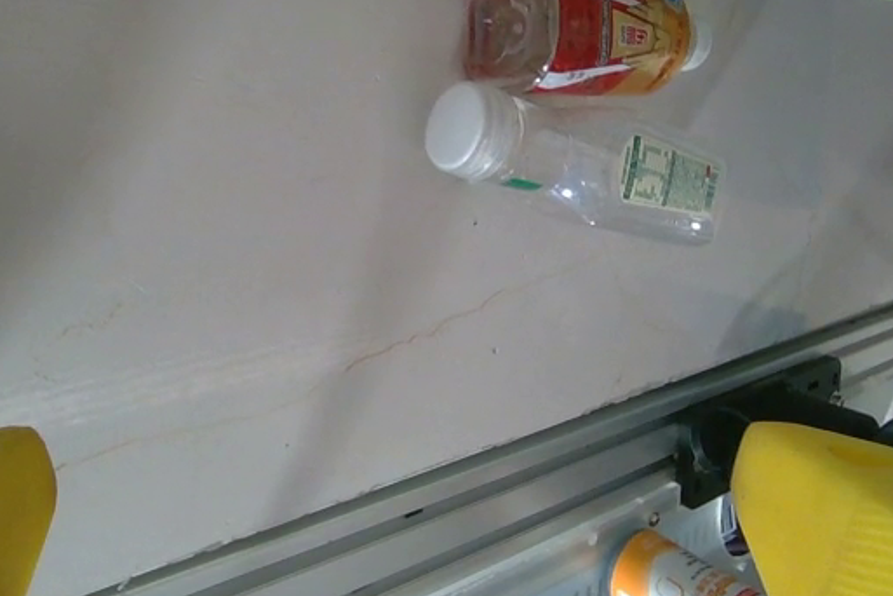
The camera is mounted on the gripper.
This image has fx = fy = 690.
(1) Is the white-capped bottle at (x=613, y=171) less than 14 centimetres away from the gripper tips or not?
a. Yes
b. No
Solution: b
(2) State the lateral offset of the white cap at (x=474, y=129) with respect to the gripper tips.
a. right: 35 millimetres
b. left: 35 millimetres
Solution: a
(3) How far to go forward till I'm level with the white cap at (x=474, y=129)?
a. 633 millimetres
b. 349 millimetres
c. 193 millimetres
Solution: c
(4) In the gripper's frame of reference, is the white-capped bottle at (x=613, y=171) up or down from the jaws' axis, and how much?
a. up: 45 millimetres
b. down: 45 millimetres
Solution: b
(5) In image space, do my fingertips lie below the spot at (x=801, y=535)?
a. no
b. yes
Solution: a
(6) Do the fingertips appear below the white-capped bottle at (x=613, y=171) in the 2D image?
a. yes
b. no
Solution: a
